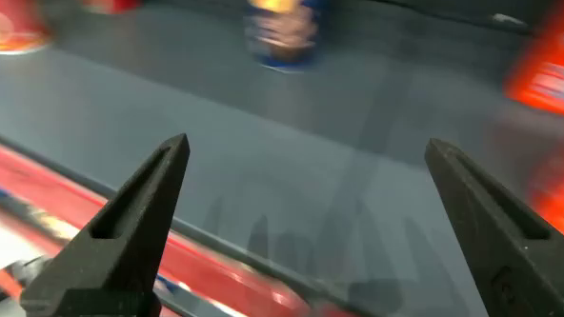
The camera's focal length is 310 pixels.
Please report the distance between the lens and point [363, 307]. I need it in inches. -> Estimated at 6.6 inches.
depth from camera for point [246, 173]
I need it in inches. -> Roughly 8.7 inches.
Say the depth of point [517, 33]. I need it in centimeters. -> Its depth is about 30.2 centimeters.
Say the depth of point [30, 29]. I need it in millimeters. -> Estimated at 299 millimeters.
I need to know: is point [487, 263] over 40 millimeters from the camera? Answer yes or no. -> yes
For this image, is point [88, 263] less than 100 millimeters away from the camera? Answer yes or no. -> yes
